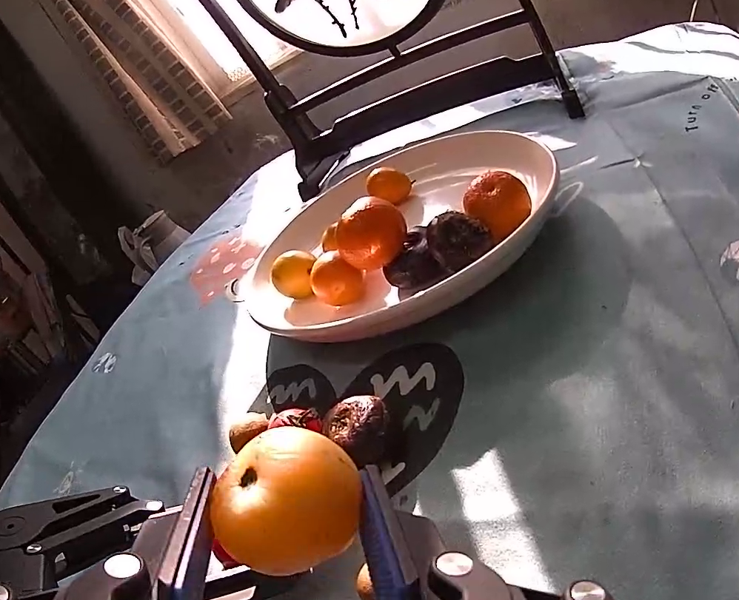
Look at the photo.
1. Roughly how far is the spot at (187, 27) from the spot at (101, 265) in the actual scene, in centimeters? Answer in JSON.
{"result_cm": 99.0}
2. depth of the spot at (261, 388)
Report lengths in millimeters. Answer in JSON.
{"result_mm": 298}
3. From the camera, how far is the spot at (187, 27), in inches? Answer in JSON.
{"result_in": 45.5}
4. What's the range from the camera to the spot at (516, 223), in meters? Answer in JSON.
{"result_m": 0.271}
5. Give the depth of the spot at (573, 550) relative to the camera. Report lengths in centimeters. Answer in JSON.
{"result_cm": 13.1}
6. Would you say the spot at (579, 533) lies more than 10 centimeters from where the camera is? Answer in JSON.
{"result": true}
